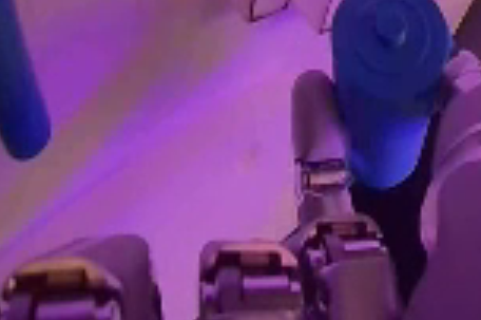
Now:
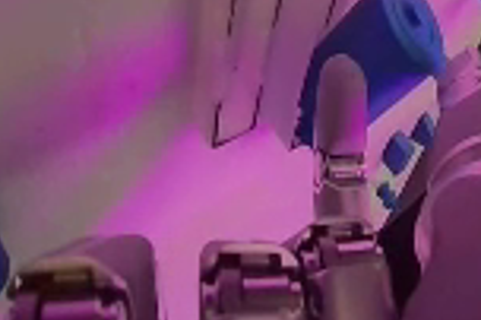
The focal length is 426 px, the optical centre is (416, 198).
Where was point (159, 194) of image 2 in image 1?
[192, 70]
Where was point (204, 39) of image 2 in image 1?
out of view
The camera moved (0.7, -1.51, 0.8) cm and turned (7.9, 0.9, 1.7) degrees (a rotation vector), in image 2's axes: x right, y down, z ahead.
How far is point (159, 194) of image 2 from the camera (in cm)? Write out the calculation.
In image 1: (192, 70)
Lens distortion: too large to triangulate
Depth by eye: about 14.3 cm
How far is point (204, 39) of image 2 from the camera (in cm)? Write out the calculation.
In image 1: out of view, so can't triangulate
Depth by eye: about 11.5 cm
